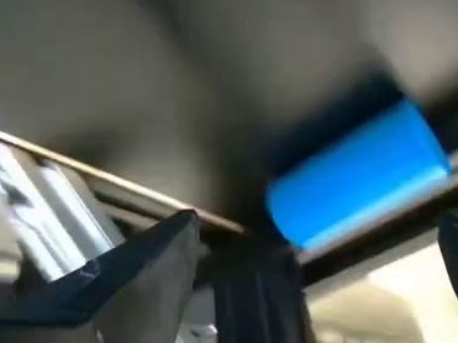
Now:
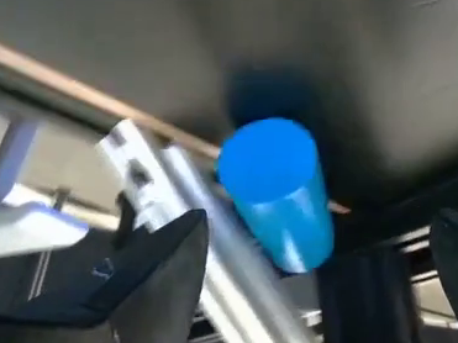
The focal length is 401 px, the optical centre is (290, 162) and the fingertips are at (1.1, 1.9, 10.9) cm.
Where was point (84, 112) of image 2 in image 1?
out of view
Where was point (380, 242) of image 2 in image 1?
[271, 252]
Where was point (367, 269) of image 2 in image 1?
[260, 281]
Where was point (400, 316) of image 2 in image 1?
[289, 330]
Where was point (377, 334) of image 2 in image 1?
out of view
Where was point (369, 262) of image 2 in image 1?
[261, 274]
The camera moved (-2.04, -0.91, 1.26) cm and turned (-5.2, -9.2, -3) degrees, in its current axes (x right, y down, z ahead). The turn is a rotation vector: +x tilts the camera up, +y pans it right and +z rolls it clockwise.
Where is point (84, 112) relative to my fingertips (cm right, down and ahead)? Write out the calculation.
In image 1: out of view, so can't triangulate
Estimated depth: about 13.1 cm
Right of the camera = (x - centre x) * depth / focal length = (84 - 290) * 13.1 / 401 = -6.7 cm
Down from the camera = (y - centre y) * depth / focal length = (112 - 162) * 13.1 / 401 = -1.6 cm
Offset = (right, down, depth) - fingertips = (-6.7, -1.6, 13.1) - (1.1, 1.9, 10.9) = (-7.8, -3.5, 2.2) cm
If I closed now, would that point be between the fingertips? no
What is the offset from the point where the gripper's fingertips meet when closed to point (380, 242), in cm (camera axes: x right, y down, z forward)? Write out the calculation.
In image 1: (271, 252)
Lens distortion: small
Without the rotation = (271, 252) rotated by (5.2, 9.2, 3) degrees = (332, 215)
Disparity in x = 332 - 380 = -48 px
Pixels from centre = 332 - 290 = 42 px
Depth = (focal length * move right - pixels from centre * move ahead) / disparity = (401 * (-2.04) - 42 * 1.26) / (-48) = (-818.04 - 52.92) / (-48) = -870.96 / (-48) = 18.1 cm
Right of the camera = (x - centre x) * depth / focal length = (380 - 290) * 18.1 / 401 = 4.1 cm
Down from the camera = (y - centre y) * depth / focal length = (242 - 162) * 18.1 / 401 = 3.6 cm
Offset = (right, down, depth) - fingertips = (4.1, 3.6, 18.1) - (1.1, 1.9, 10.9) = (3.0, 1.7, 7.2) cm
If I closed now, would that point be between the fingertips? no
